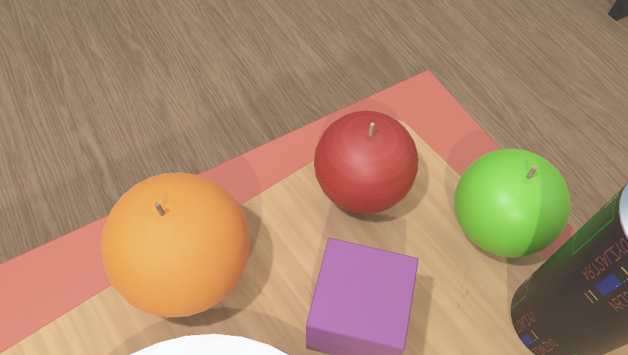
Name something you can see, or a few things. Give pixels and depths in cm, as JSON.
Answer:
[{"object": "block", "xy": [361, 301], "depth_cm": 26.2}]

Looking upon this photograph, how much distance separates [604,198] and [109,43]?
1.243 meters

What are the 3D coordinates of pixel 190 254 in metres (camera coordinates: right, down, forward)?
(-0.060, 0.037, 0.255)

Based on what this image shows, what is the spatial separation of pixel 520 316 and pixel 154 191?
21.0 cm

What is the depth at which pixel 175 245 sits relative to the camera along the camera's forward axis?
0.253 m

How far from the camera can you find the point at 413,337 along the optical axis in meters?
0.301

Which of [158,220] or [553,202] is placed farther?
[553,202]

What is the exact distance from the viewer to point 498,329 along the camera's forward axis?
30.4 centimetres

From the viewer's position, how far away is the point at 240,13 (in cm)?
141.1

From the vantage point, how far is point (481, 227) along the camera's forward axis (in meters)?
0.295

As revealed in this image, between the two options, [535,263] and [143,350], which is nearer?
[143,350]

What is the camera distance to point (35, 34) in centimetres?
136.4

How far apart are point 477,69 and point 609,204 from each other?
3.866ft

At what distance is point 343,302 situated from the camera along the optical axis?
26.2cm

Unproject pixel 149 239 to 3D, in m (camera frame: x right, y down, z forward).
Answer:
(-0.080, 0.030, 0.254)

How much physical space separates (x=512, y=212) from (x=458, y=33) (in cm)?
120.0

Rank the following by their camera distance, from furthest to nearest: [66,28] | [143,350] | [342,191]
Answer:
[66,28] > [342,191] > [143,350]

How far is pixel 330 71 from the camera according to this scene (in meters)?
1.308
